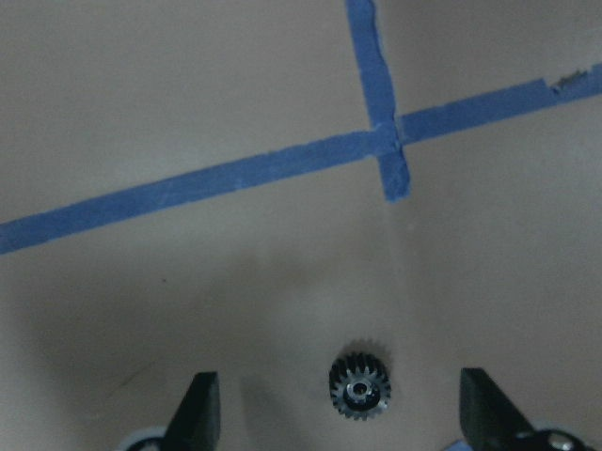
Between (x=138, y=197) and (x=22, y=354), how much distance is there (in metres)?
0.074

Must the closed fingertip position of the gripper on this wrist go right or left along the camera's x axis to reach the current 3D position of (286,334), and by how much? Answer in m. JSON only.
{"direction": "left", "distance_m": 0.019}

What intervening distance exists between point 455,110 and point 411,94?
0.052 feet

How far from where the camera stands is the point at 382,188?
150 millimetres

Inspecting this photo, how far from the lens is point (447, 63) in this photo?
0.464 ft

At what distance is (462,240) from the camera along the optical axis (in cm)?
15.4

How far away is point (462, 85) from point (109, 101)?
4.53 inches

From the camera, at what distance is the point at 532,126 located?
0.481 ft

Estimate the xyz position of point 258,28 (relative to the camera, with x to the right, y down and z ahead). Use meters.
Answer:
(-0.014, -0.063, 0.138)

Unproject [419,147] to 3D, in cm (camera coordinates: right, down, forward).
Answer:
(3.9, -2.7, 14.7)

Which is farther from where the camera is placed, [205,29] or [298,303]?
[298,303]

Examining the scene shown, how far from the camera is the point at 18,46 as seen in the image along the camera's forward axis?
0.137 m

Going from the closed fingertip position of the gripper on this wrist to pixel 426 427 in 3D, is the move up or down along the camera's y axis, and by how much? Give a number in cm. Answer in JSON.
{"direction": "down", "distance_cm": 2.1}

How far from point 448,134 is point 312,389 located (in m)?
0.105

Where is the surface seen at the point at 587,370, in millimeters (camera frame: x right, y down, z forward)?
(109, 55, 167)

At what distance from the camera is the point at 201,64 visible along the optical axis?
13.9 cm

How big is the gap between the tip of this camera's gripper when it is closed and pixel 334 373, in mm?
4

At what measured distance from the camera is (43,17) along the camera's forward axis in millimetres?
135

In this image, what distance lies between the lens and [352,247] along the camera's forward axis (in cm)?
15.4

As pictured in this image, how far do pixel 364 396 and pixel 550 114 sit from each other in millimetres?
118

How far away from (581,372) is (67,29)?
0.218 metres

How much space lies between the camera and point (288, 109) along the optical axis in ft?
0.469

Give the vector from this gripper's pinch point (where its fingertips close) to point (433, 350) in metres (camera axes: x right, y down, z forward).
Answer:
(0.036, -0.011, 0.003)
